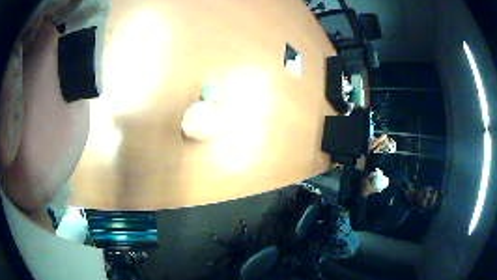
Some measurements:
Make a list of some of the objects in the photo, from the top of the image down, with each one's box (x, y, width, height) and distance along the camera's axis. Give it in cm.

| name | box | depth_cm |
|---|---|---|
| white round object | [181, 101, 39, 39] | 32.1 |
| gray chair | [295, 203, 26, 38] | 163.1 |

